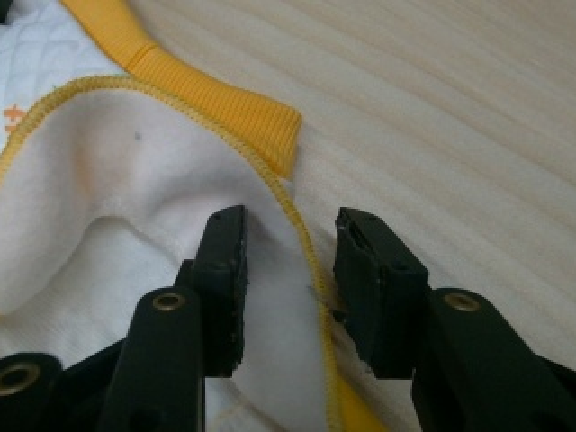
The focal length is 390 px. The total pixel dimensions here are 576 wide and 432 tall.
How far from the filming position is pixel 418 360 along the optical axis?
75 mm

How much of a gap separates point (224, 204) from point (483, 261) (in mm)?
77

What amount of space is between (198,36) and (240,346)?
0.117 meters

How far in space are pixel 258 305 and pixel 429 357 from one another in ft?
0.125

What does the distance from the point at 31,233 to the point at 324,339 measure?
0.251 feet

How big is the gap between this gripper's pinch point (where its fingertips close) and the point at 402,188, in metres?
0.041

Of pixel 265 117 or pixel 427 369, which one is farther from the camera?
pixel 265 117

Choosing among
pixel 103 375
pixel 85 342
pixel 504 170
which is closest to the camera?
pixel 103 375

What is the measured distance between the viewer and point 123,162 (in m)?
0.100

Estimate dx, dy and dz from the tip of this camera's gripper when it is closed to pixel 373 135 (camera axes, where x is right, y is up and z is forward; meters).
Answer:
(0.028, 0.033, 0.018)

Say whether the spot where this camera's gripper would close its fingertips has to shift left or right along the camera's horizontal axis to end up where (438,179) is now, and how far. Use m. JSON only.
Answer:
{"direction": "right", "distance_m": 0.047}

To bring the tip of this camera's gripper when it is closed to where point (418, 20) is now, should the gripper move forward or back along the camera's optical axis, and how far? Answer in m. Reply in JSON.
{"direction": "forward", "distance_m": 0.032}

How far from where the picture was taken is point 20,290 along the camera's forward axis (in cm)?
9.4

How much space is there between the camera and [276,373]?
89 millimetres

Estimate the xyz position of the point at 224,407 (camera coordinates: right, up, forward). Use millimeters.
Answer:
(-15, -44, 89)

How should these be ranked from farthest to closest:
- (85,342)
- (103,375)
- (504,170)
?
(504,170) > (85,342) > (103,375)

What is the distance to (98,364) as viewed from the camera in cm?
6.0

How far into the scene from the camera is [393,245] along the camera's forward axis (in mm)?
81

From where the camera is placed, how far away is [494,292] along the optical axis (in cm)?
11.5

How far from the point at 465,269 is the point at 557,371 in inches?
2.14

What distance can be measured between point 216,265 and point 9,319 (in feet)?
0.220

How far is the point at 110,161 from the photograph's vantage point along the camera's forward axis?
10.0 cm

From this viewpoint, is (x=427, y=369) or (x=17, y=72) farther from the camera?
(x=17, y=72)

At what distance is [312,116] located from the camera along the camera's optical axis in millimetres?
133

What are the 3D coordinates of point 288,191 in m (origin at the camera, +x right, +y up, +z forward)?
(0.000, 0.006, 0.101)

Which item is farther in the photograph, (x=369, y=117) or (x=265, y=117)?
(x=369, y=117)

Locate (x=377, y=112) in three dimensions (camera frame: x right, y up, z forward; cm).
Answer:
(2.9, 3.5, 13.3)
